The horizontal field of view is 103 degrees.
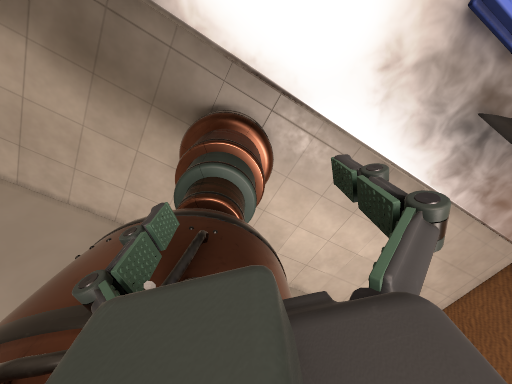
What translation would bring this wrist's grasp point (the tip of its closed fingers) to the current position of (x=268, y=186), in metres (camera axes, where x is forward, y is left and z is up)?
(1.209, -0.090, 0.038)

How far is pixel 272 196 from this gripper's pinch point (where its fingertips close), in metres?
1.251

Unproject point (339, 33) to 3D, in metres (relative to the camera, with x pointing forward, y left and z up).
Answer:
(0.315, -0.129, 0.245)

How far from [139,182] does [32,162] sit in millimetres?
624

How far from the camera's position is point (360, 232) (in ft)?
5.221

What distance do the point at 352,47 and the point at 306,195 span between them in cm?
114.7

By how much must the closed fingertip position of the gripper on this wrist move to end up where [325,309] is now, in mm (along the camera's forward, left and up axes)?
(-127, -20, -26)

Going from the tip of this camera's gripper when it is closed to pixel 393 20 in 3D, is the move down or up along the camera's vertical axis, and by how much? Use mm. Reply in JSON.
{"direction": "up", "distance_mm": 262}

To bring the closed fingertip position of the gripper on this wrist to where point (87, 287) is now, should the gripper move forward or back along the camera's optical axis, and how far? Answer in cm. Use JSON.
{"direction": "back", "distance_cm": 7.2}

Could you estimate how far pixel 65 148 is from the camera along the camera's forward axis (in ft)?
3.992

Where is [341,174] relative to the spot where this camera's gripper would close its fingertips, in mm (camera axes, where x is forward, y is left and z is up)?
(-25, -66, 13)

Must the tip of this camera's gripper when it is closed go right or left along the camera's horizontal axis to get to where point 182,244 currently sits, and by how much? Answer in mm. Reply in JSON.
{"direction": "left", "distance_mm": 84}

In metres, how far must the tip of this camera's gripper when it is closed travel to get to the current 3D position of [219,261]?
0.108

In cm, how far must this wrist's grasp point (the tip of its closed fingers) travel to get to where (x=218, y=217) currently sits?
16.8

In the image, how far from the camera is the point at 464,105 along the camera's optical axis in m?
0.370

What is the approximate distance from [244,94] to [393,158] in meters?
0.919

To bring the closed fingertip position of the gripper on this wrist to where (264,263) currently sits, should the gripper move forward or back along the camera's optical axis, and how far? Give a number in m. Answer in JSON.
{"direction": "forward", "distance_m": 0.112}

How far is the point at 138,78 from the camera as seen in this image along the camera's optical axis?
1.069 meters

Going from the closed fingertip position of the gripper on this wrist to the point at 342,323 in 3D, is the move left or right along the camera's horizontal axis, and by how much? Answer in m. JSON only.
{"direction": "right", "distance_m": 0.022}

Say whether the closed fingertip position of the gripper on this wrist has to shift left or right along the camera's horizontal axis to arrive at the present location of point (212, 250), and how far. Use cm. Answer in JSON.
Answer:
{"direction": "left", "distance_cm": 4.8}
